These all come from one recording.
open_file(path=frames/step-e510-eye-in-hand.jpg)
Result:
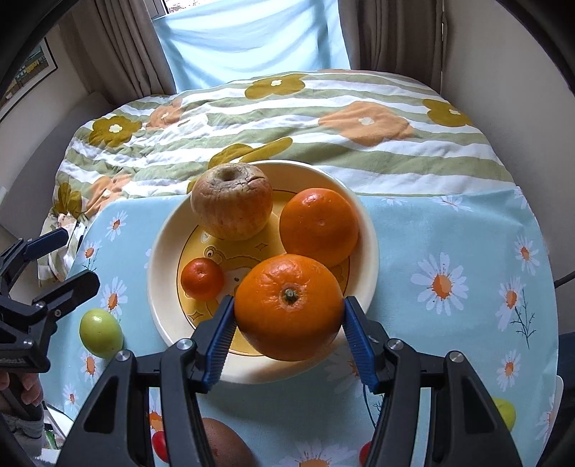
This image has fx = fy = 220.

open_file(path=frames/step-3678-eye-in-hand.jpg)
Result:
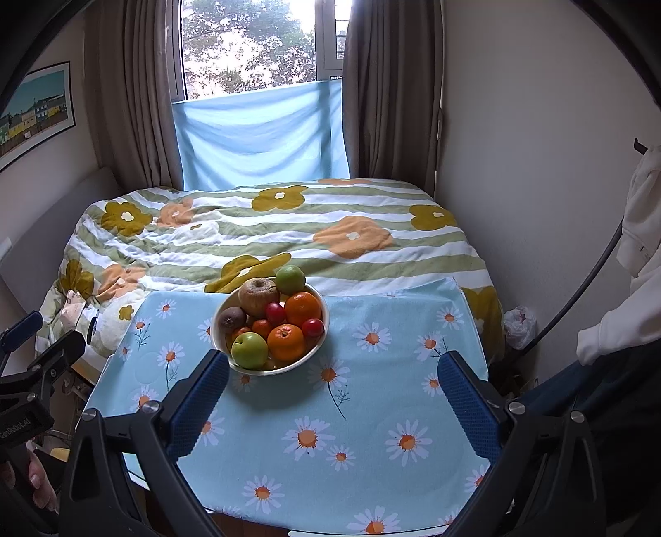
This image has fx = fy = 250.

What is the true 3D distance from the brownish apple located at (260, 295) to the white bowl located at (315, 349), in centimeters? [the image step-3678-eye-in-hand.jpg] ~12.5 cm
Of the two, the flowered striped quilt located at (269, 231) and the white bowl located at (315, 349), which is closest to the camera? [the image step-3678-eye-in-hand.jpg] Should be the white bowl.
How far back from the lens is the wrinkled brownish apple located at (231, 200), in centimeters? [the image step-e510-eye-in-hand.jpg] The camera is 15.6 cm from the wrinkled brownish apple located at (231, 200).
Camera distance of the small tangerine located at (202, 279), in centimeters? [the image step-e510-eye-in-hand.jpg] I'd estimate 16.3 cm.
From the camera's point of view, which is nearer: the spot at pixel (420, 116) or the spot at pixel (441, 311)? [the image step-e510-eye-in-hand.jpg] The spot at pixel (441, 311), it seems.
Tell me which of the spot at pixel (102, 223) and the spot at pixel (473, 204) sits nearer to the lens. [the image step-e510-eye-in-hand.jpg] That's the spot at pixel (473, 204).
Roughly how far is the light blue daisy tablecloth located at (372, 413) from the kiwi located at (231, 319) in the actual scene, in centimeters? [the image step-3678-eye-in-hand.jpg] Estimated: 25.4 cm.
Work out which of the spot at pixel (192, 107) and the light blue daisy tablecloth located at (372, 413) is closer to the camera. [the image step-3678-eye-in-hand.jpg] The nearer one is the light blue daisy tablecloth located at (372, 413).
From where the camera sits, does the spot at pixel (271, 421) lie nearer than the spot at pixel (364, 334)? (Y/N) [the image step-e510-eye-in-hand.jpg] N.
